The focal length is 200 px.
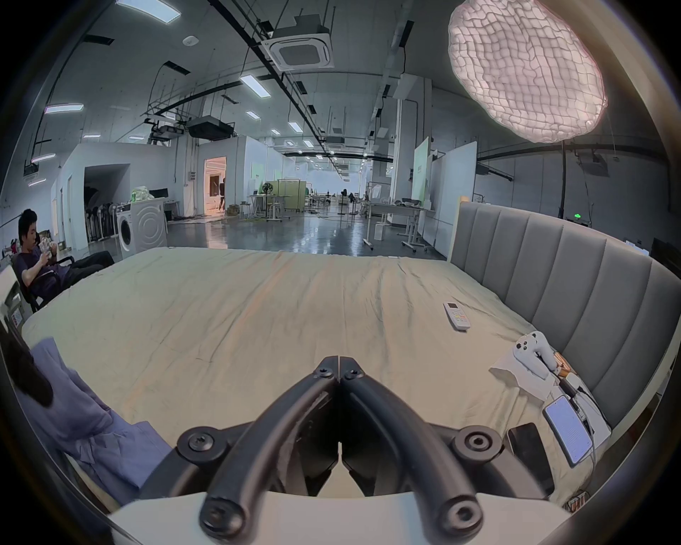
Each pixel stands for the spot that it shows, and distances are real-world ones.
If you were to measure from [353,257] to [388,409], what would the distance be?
94.2 centimetres

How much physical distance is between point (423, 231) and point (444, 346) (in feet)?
13.497

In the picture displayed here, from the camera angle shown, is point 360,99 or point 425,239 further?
point 360,99

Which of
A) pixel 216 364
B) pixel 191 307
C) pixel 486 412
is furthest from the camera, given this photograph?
pixel 191 307

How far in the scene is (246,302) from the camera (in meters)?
0.529

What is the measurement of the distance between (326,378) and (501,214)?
2.883 feet

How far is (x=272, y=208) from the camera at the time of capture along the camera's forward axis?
17.852ft

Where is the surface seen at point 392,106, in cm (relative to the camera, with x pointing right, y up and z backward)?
(172.9, 553.1, -507.0)

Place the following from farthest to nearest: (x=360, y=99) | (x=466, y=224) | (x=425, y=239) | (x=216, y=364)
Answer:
(x=360, y=99) > (x=425, y=239) > (x=466, y=224) > (x=216, y=364)

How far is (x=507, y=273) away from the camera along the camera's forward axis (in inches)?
22.86

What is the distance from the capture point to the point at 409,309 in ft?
1.836

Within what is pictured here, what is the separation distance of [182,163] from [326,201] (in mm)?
5570

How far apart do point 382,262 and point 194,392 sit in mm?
882

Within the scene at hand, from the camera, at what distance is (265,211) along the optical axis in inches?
224.38

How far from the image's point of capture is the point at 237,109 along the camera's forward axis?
490.5 centimetres

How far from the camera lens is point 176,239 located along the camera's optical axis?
134.75 inches

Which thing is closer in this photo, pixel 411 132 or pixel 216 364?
pixel 216 364

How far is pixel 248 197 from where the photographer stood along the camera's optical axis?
618.5cm

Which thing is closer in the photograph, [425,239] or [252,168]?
[425,239]

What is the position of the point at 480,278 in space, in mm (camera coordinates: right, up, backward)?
(610, -26, -744)

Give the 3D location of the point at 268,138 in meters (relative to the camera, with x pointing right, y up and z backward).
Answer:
(-2.824, 5.228, -6.400)

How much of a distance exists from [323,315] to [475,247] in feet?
2.470

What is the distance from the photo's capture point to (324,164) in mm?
6543
